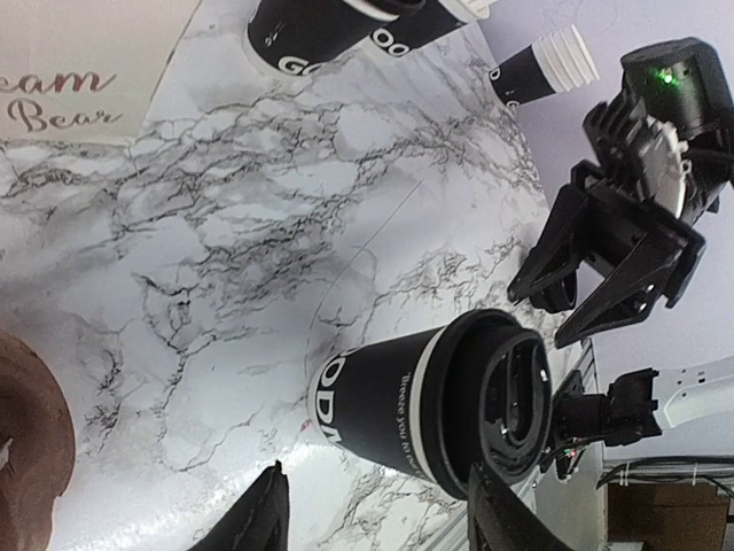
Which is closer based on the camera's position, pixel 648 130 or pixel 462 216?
pixel 648 130

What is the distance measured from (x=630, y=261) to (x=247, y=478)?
0.785ft

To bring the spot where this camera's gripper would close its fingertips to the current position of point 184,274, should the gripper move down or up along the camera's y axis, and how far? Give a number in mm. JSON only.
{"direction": "up", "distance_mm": 58}

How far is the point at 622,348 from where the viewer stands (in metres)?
0.602

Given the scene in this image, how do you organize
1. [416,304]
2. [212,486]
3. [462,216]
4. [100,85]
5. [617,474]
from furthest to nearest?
1. [617,474]
2. [462,216]
3. [416,304]
4. [212,486]
5. [100,85]

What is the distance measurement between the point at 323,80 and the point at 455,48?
0.296 meters

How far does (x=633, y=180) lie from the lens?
0.539 ft

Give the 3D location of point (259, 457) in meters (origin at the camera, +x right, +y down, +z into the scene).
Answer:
(-0.064, 0.097, 0.195)

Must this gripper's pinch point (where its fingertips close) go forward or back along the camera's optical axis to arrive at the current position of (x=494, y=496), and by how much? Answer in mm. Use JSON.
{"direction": "back", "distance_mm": 20}

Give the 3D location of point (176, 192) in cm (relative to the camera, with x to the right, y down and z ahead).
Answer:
(-10.8, -5.0, 18.9)

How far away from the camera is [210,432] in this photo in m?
0.179

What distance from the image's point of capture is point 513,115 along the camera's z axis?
0.558 meters

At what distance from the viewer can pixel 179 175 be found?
0.627ft

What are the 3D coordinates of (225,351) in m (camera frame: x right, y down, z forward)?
(-0.080, 0.037, 0.195)

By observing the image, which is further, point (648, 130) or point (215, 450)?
point (215, 450)

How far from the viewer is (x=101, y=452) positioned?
0.455ft

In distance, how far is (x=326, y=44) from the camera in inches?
8.30

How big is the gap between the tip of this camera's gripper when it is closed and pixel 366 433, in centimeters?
8.1

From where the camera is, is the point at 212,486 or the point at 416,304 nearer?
the point at 212,486

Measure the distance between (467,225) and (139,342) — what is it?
0.316 metres

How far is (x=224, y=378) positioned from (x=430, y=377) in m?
0.112

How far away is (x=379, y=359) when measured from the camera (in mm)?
182

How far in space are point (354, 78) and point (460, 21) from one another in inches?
4.24

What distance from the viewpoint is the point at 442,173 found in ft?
1.208

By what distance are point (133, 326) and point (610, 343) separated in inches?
28.35

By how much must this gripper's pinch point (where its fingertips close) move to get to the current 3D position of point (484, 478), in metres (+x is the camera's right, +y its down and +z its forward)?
(0.025, -0.007, -0.011)

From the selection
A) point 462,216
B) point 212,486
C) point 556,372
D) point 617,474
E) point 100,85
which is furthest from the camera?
point 617,474
